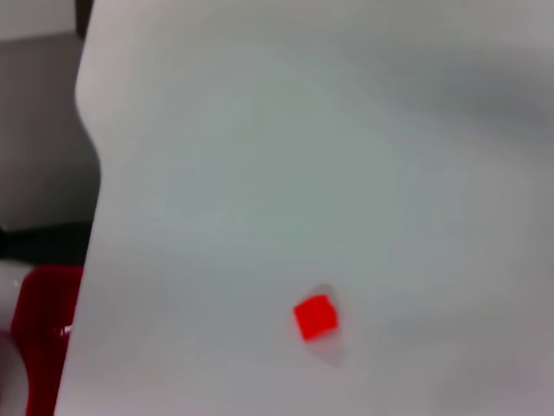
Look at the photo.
Not the length, the width: how wide is the red block seen at (316, 314)? Measure in mm. Leave out the unit. 18
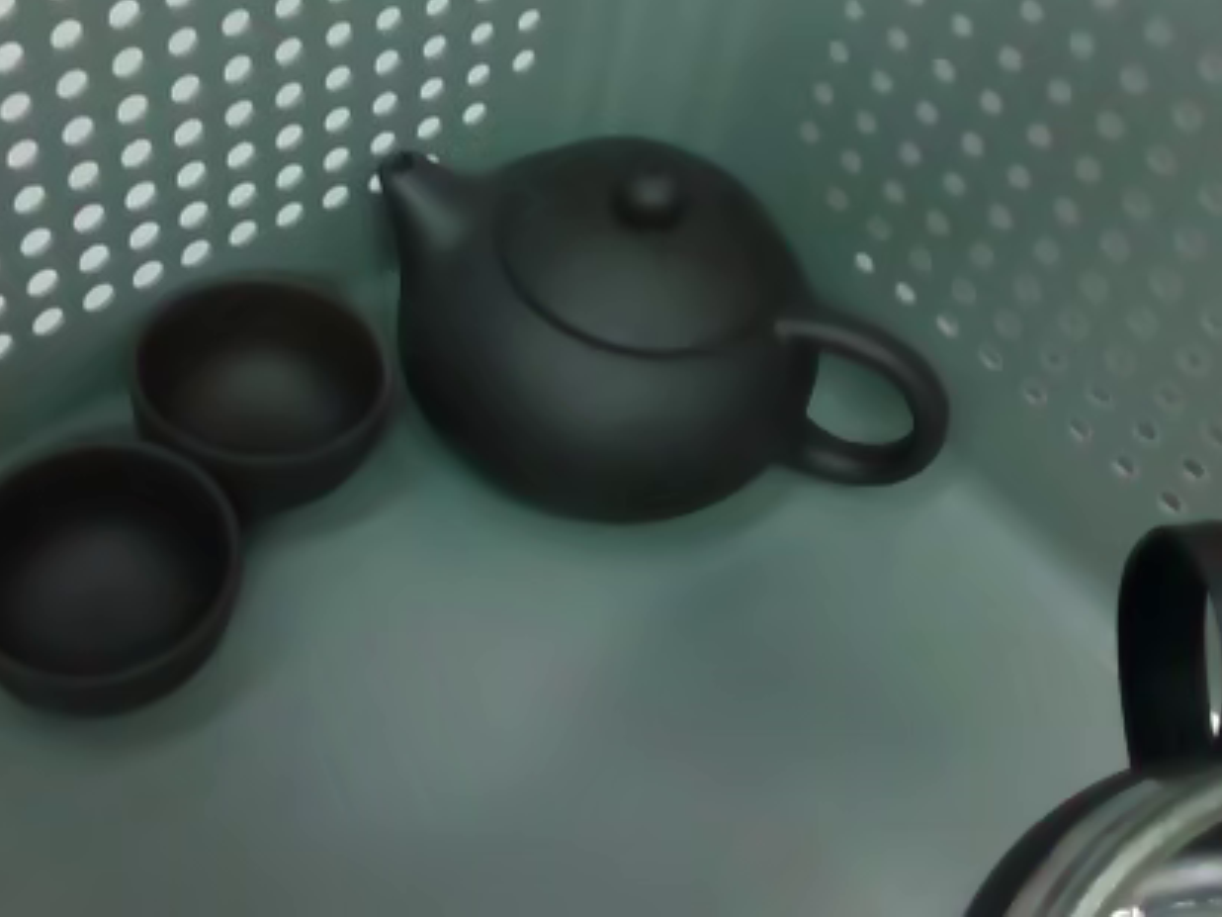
Not the length, the width: how wide is the teapot seen at (615, 336)? Measure in mm. Leave out the unit. 87
